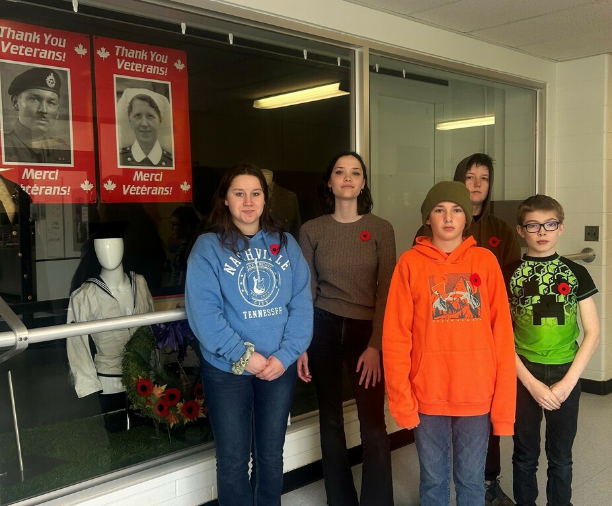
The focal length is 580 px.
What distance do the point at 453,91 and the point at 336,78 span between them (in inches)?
37.4

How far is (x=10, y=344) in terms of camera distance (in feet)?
5.39

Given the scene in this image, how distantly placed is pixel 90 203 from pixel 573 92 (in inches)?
134

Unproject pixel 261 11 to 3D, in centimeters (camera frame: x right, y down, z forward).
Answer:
(-19, -103, 251)

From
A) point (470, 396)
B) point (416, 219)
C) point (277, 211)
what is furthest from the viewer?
point (416, 219)

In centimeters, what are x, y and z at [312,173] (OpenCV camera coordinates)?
(3, -39, 289)

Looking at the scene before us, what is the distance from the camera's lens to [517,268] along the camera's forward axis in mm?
2305

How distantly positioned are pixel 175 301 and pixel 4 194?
2.45ft

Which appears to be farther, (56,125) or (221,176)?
(221,176)

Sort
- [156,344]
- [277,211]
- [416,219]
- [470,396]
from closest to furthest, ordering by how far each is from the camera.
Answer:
1. [470,396]
2. [156,344]
3. [277,211]
4. [416,219]

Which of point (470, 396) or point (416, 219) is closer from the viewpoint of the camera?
point (470, 396)

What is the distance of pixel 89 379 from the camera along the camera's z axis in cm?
219

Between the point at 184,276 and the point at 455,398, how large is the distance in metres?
1.19

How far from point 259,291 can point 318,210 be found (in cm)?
96

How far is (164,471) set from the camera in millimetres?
2262

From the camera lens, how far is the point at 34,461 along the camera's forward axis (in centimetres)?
202

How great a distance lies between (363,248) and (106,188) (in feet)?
3.39

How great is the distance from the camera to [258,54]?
8.73ft

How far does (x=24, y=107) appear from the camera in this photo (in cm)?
207

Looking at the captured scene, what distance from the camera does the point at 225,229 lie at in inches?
80.8

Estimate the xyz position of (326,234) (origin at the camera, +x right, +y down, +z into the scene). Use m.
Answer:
(0.08, -0.08, 2.38)

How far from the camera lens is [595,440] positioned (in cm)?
328
